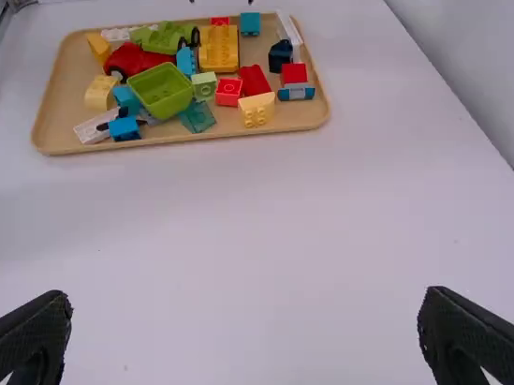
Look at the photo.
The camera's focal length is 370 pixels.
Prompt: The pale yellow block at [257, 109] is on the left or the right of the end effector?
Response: Right

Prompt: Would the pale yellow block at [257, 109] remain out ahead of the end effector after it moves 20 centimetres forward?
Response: Yep

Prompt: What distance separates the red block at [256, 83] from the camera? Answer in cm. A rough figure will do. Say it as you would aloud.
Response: Forty-nine centimetres

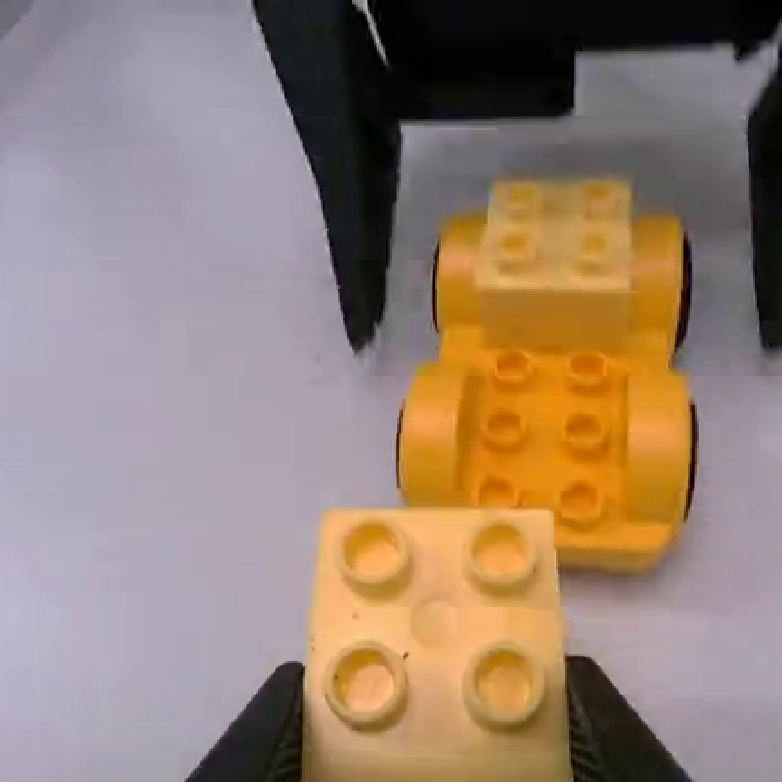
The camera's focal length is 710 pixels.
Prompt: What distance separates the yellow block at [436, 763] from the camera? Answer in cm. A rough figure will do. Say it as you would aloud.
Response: Eight centimetres

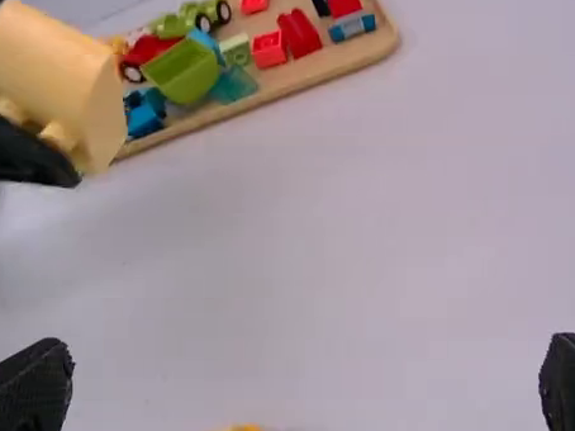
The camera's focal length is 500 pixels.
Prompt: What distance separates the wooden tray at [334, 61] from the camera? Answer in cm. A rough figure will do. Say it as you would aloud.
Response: Forty-nine centimetres

